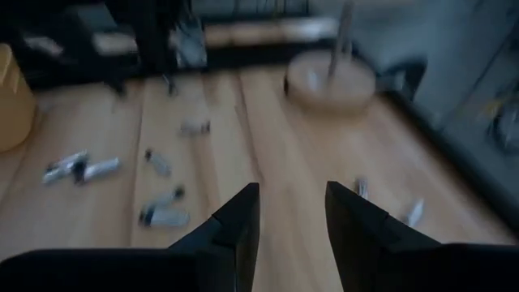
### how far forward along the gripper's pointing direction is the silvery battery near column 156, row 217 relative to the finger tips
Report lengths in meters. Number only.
0.134

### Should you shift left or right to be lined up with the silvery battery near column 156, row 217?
left

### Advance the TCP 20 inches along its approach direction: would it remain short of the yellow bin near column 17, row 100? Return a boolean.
False

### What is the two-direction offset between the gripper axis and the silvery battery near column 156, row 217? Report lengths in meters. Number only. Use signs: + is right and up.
[-0.120, -0.109]

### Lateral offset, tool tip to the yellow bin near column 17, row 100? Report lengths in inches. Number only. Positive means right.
-12.4

